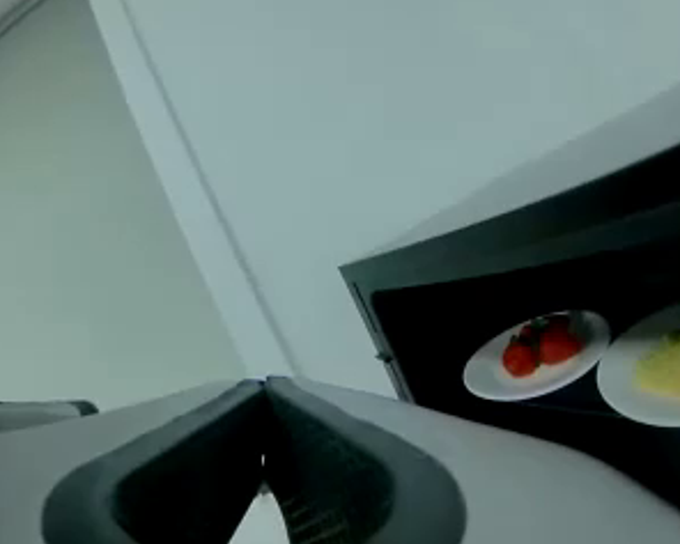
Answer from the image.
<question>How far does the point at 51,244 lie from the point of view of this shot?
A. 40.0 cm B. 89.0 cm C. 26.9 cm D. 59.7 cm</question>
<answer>B. 89.0 cm</answer>
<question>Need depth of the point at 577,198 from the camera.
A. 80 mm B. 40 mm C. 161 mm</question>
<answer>C. 161 mm</answer>
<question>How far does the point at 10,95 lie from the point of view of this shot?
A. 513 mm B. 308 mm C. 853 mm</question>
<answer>C. 853 mm</answer>
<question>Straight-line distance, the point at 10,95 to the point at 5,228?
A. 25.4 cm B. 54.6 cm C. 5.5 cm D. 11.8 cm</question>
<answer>B. 54.6 cm</answer>
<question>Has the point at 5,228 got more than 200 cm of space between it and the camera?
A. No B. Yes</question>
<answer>A. No</answer>
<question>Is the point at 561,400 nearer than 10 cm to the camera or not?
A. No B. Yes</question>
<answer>A. No</answer>
